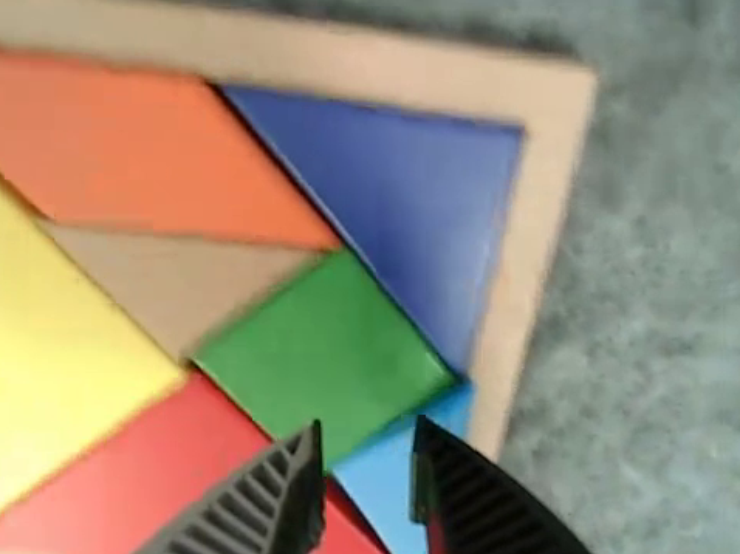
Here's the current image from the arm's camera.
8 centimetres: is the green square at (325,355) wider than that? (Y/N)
N.
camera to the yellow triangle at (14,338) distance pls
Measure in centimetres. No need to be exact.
~12 centimetres.
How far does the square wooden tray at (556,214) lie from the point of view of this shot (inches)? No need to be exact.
~5 inches.
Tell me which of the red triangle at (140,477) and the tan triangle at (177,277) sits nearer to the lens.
The tan triangle.
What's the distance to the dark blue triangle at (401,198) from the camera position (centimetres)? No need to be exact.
~11 centimetres.
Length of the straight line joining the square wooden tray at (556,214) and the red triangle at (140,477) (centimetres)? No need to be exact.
~9 centimetres.
